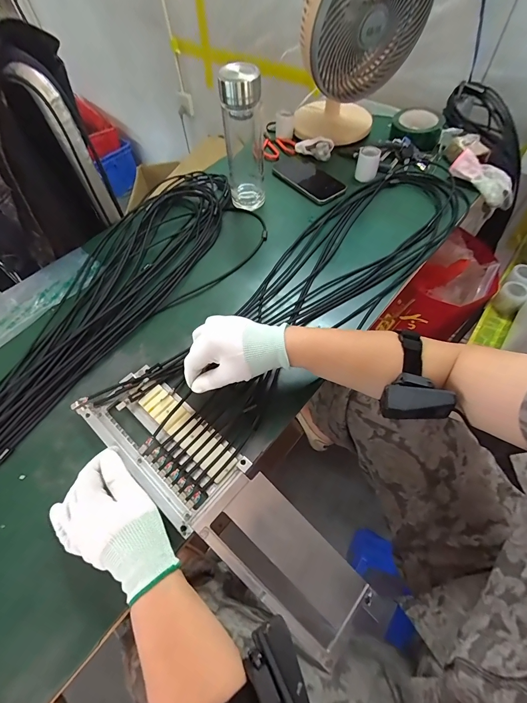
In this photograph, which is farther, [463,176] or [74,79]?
[74,79]

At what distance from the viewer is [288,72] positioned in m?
1.027

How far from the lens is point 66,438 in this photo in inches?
15.63

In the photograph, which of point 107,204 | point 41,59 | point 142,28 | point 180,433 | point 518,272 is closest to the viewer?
point 180,433

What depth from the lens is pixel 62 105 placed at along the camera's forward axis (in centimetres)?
46.3

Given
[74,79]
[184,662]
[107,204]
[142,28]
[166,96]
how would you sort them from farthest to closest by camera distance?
[74,79] > [166,96] > [142,28] > [107,204] > [184,662]

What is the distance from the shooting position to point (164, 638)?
0.265 meters

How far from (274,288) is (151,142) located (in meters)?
1.884

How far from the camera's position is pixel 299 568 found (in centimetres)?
34.2

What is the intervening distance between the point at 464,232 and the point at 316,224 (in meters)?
0.452

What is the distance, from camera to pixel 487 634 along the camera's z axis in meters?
0.236

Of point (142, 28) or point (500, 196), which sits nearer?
point (500, 196)

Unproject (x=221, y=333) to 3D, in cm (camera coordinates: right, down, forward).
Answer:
(-4.8, -2.1, 36.8)

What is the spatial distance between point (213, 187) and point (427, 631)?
0.759 metres

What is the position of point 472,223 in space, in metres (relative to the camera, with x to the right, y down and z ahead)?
(0.500, -0.306, 0.767)

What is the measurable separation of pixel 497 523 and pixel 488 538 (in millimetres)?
21

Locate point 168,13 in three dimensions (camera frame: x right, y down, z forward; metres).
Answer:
(-0.367, -1.313, 1.242)

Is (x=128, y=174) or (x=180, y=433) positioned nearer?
(x=180, y=433)

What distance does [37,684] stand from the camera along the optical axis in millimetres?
285

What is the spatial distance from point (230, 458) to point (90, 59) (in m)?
2.287

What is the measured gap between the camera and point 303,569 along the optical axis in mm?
343

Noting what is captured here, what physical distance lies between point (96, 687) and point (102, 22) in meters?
2.343

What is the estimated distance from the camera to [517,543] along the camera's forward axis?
28.7cm
